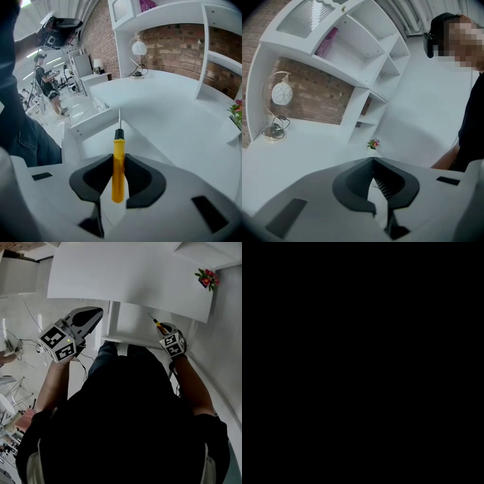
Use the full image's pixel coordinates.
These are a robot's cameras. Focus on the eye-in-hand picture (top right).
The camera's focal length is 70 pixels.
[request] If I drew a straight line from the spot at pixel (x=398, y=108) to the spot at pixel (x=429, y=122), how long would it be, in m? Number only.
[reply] 0.37
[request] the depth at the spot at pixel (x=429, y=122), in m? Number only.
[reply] 0.51
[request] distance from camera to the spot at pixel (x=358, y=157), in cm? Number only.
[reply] 53
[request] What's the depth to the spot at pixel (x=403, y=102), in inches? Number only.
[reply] 29
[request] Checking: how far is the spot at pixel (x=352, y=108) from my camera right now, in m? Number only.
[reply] 0.62
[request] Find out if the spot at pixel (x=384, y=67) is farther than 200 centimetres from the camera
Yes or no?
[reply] No
